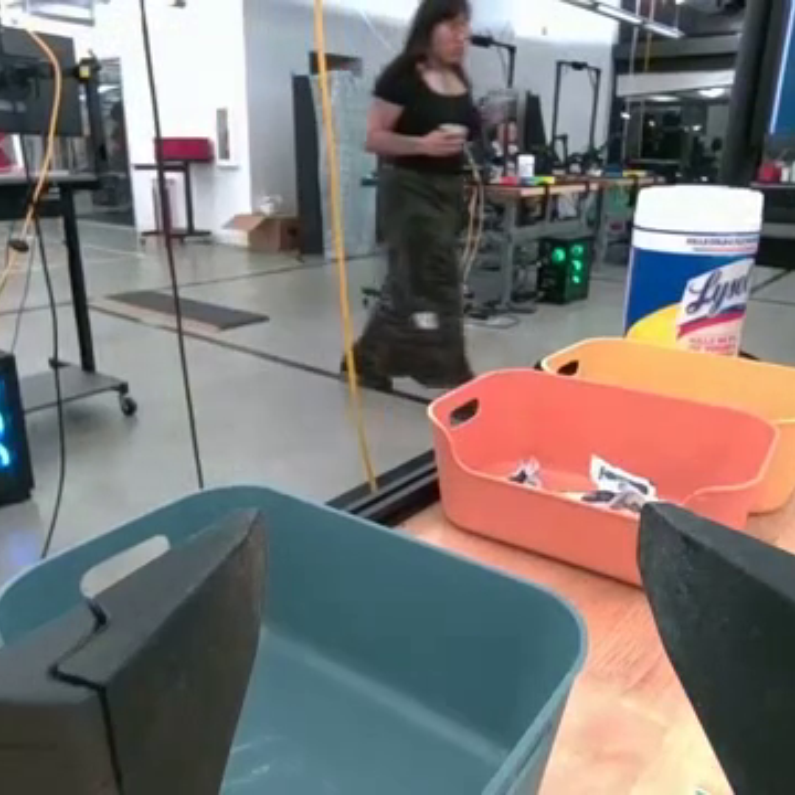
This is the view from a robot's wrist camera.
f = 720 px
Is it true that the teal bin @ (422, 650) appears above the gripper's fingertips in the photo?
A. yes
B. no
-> B
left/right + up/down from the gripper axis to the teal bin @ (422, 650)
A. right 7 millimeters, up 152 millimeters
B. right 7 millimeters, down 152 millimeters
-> B
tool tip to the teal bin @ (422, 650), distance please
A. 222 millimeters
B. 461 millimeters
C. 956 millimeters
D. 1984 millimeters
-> A
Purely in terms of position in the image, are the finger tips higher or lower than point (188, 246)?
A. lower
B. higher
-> A
